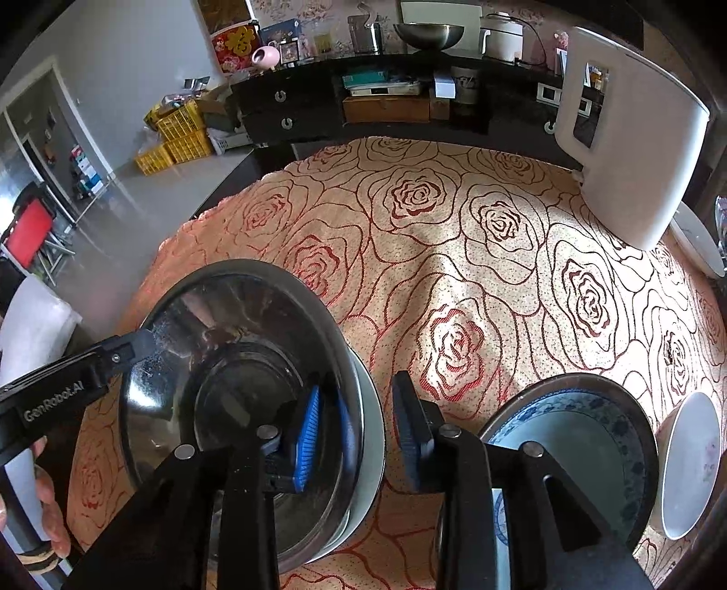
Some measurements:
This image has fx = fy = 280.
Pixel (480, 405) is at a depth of 16.2 cm.
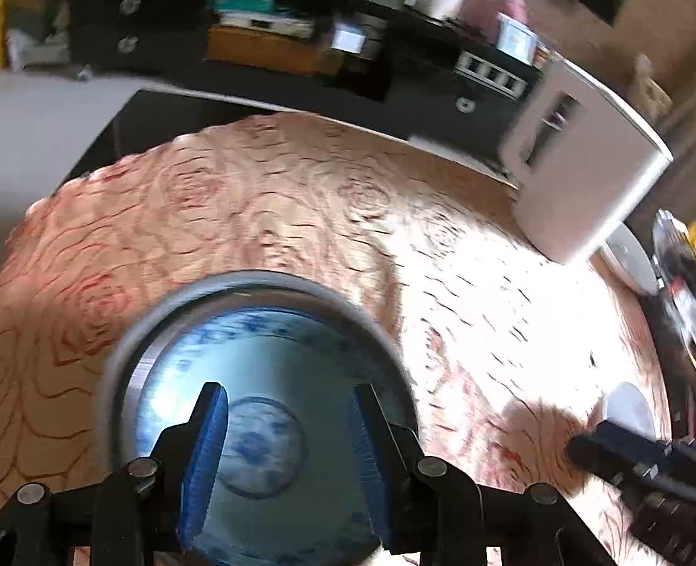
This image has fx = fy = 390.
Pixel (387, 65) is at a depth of 108.8 cm.
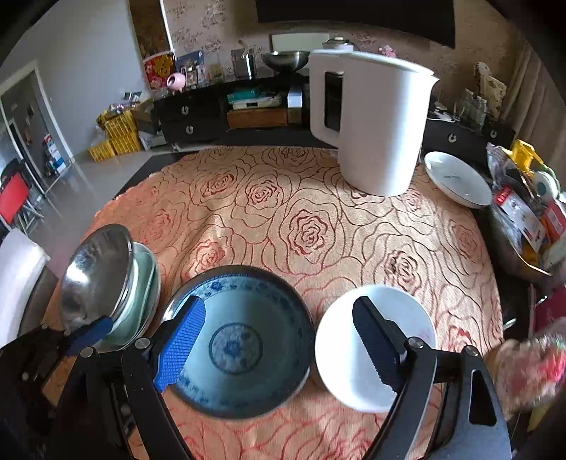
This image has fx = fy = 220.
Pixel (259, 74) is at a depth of 99.5 cm.
